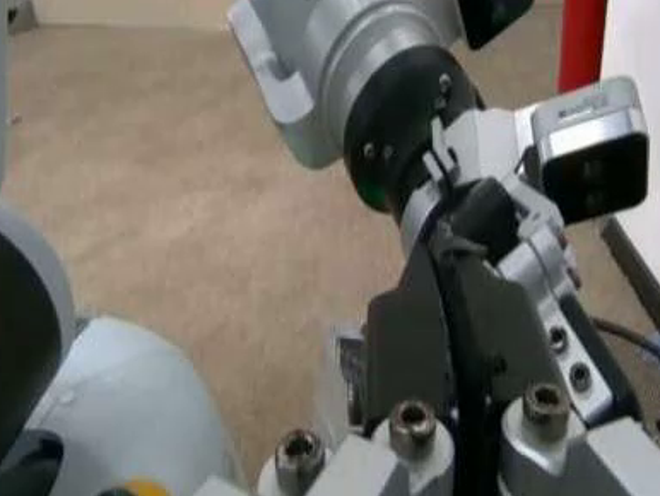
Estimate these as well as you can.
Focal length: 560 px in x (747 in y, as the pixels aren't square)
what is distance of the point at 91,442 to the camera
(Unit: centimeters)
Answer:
50.1 cm
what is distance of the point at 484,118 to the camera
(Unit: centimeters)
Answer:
22.7 cm
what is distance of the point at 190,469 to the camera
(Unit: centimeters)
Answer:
48.4 cm
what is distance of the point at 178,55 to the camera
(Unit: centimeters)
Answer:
228.6 cm
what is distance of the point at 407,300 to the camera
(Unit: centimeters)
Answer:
11.7 cm
